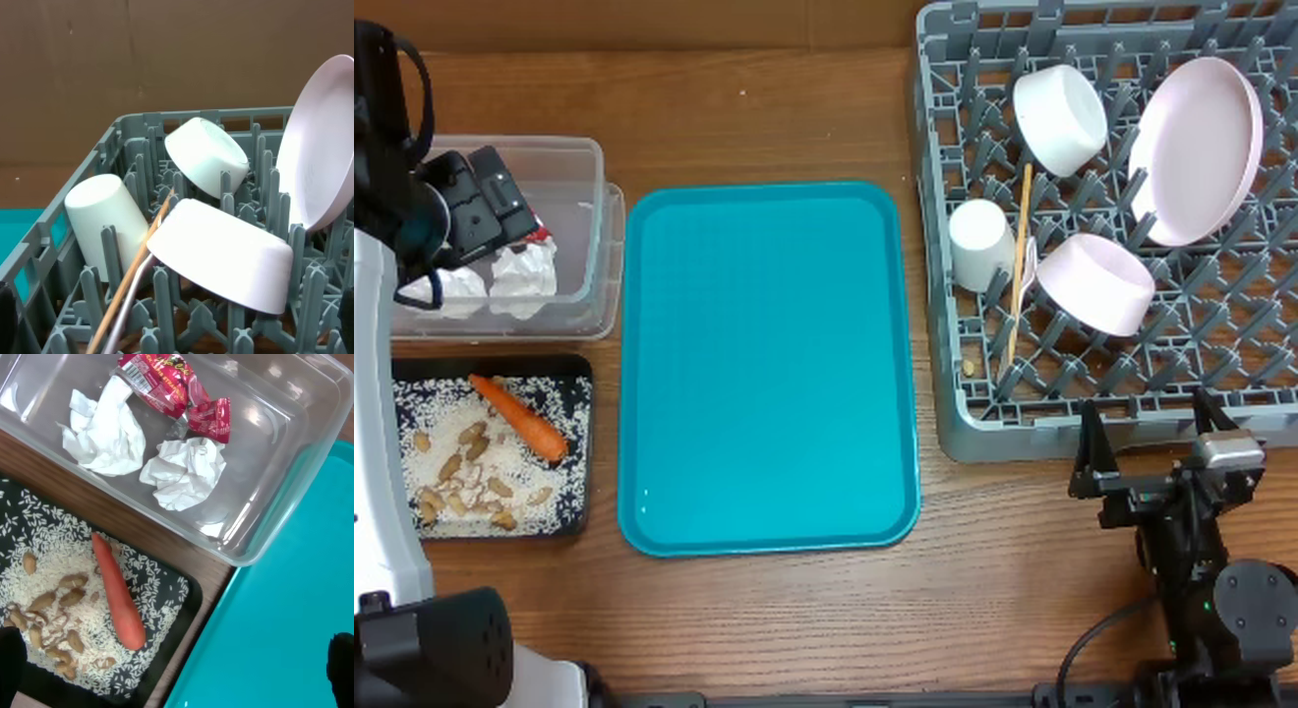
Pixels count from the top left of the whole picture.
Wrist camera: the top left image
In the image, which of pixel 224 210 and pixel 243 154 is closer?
pixel 224 210

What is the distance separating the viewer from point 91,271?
0.782ft

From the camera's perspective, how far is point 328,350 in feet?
0.797

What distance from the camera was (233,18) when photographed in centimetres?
52.3

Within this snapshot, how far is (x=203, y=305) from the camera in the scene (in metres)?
0.280

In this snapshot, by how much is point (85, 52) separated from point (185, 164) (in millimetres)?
304

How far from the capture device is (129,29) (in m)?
0.547

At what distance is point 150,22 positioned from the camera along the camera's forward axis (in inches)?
21.23

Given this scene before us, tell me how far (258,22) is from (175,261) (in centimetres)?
43.2

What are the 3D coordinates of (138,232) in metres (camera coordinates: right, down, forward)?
(-0.036, 0.052, 0.324)

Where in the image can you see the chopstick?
[129,276]

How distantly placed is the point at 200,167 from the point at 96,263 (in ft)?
0.518

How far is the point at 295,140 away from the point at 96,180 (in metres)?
0.247

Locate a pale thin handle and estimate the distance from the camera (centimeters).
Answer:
[122, 316], 26.3 centimeters

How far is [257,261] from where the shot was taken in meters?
0.226

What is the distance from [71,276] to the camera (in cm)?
32.5

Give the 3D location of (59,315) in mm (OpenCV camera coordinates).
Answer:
(-106, 124, 308)

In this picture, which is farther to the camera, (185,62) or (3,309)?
(185,62)

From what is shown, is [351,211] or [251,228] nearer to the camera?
[251,228]
